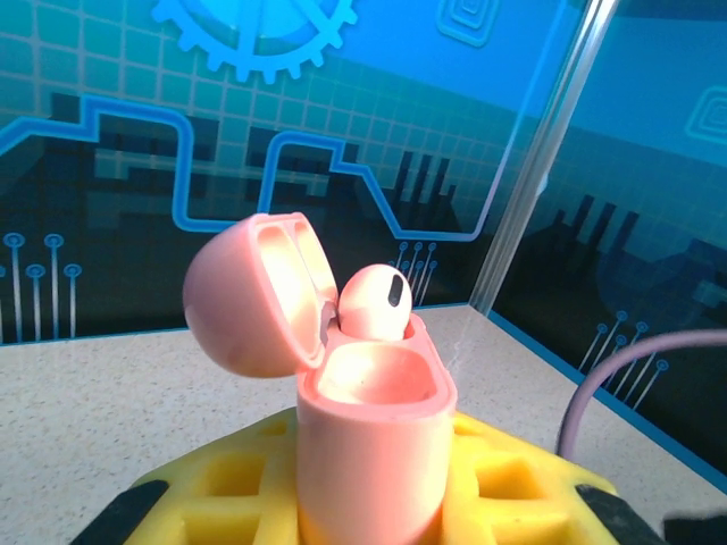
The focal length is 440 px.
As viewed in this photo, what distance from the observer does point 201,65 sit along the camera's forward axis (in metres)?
0.516

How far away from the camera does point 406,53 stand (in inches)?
25.55

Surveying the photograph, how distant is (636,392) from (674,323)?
0.451 feet

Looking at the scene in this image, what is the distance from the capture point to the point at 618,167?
2.535 ft

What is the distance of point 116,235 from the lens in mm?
551

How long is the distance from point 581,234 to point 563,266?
69 mm

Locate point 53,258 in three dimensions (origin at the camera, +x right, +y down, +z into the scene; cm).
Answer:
(-37.0, -1.6, 52.4)

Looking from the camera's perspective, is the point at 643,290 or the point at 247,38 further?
the point at 643,290

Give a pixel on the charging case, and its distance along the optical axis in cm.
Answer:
(369, 443), 4.9 cm

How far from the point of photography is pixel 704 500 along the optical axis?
1.910 ft

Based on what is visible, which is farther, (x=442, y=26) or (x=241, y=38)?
(x=442, y=26)

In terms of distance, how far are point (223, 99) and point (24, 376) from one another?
390 millimetres

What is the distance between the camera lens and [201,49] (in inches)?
20.02

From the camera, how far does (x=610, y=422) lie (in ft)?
2.267

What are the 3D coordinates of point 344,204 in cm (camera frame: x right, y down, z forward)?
(-3.0, -10.8, 71.4)

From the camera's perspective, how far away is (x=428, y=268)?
2.925 ft

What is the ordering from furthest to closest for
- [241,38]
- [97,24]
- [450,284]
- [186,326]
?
[450,284]
[186,326]
[241,38]
[97,24]

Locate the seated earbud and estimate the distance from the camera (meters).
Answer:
(374,300), 0.081 meters
